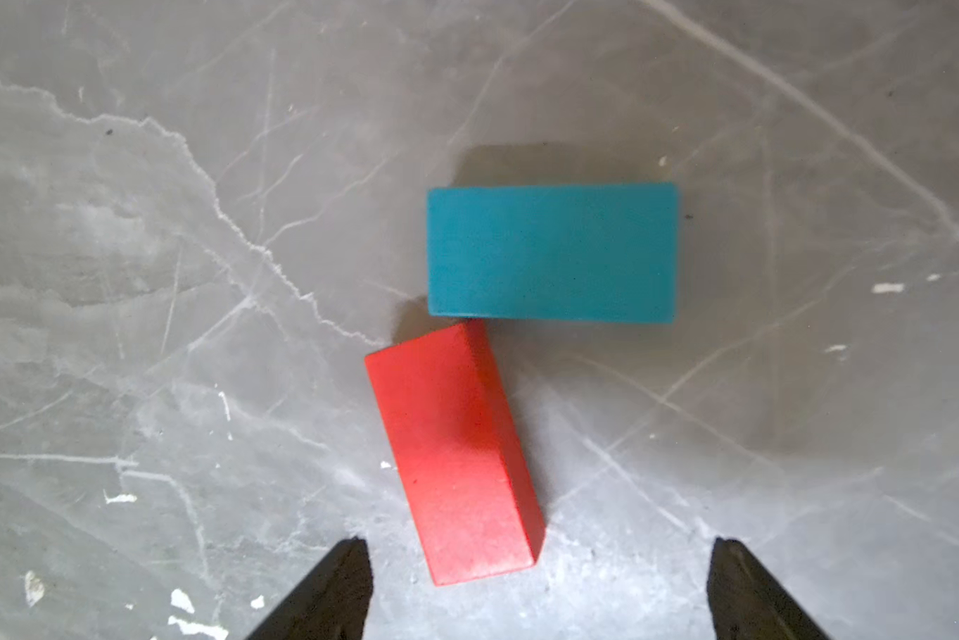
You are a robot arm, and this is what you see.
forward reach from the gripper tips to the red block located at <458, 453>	1.1 inches
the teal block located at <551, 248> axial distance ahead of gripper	1.6 inches
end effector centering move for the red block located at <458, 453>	0.7 inches left and 0.0 inches up
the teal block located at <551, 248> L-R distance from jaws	0.2 inches right
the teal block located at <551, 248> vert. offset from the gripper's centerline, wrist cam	1.9 inches up
